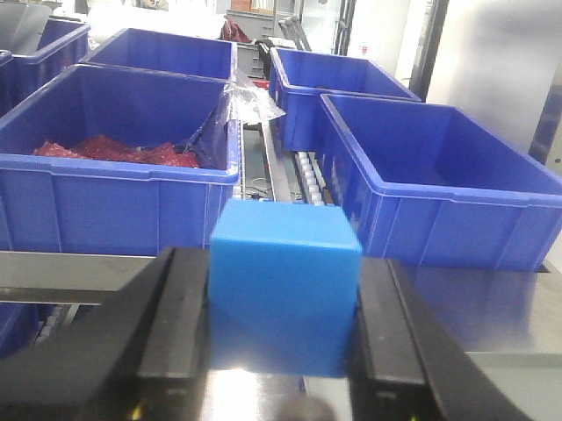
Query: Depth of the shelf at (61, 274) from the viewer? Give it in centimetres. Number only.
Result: 61.4
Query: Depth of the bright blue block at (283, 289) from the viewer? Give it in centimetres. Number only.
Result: 9.6
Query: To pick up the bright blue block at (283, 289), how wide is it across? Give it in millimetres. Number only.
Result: 32
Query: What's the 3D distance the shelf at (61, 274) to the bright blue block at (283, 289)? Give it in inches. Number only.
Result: 23.8
